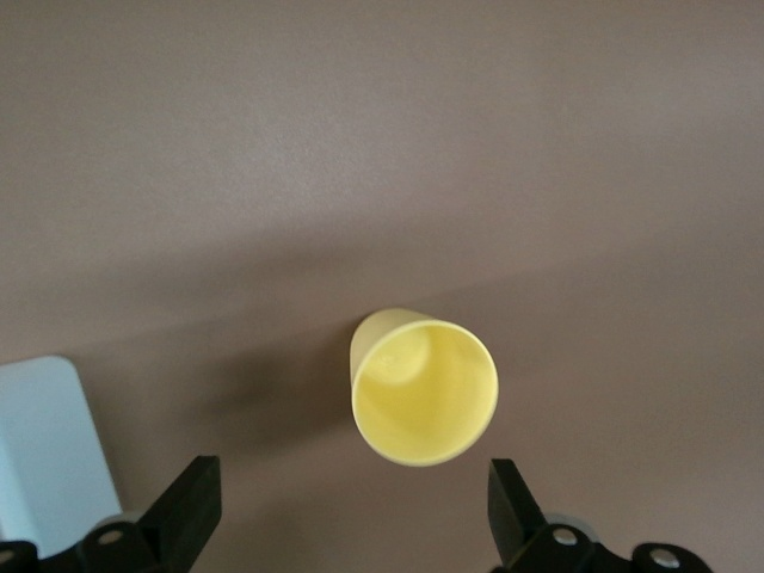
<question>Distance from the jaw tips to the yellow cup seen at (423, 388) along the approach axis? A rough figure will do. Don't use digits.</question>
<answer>fourteen centimetres</answer>
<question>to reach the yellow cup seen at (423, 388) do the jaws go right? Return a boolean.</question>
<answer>true</answer>
